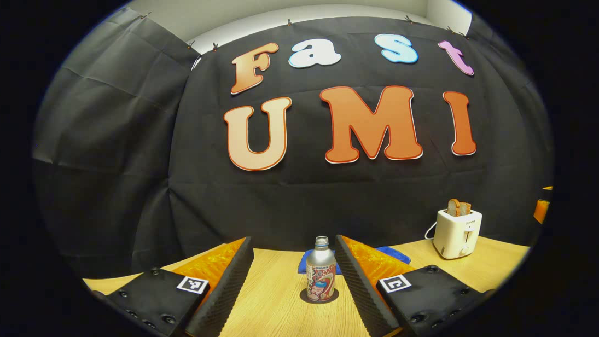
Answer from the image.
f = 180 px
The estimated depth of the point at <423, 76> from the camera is 51.2 cm.
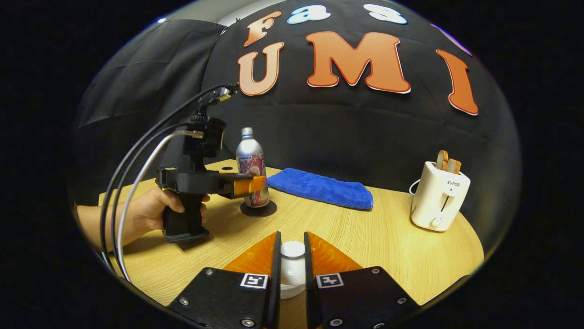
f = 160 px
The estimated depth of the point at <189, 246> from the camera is 20.4 cm.
